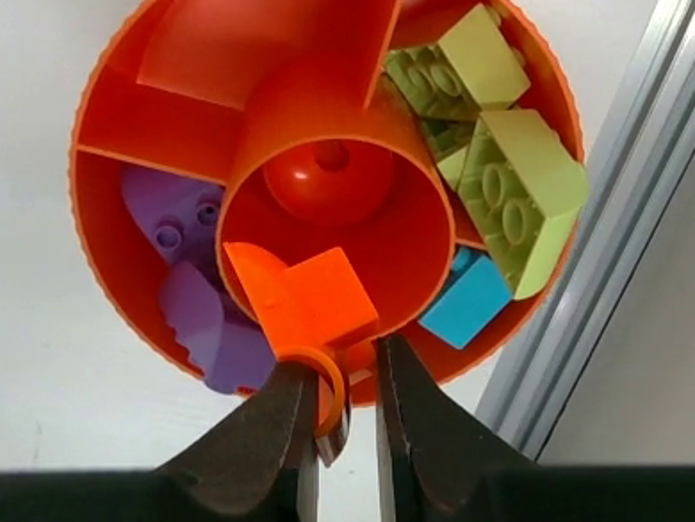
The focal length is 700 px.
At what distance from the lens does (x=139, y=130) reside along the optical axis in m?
0.196

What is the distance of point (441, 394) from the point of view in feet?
0.344

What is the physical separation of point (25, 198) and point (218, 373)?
0.147m

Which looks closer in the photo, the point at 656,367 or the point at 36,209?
the point at 36,209

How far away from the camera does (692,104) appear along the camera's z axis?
1.024 feet

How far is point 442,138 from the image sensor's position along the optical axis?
22.8cm

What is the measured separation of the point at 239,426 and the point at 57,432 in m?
0.301

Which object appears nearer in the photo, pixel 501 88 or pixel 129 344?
pixel 501 88

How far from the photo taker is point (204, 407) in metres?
0.354

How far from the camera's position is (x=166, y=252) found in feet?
0.732

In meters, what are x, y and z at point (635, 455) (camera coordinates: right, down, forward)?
(0.144, 0.097, 0.348)

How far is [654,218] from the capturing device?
350 mm

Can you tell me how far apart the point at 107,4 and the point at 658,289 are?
0.285 m

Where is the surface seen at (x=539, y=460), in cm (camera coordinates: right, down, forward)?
(11.5, 12.0, 42.1)

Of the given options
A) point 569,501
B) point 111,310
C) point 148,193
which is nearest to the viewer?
point 569,501

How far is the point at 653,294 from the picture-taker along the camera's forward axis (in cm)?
35.5

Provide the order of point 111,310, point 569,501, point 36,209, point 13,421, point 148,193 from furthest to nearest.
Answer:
1. point 13,421
2. point 111,310
3. point 36,209
4. point 148,193
5. point 569,501

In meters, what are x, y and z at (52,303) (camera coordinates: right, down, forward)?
(-0.134, 0.019, 0.321)

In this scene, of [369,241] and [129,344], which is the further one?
[129,344]

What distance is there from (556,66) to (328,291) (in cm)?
9.9

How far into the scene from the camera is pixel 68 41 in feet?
0.874

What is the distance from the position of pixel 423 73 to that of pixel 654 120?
0.140m

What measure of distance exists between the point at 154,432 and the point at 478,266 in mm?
216
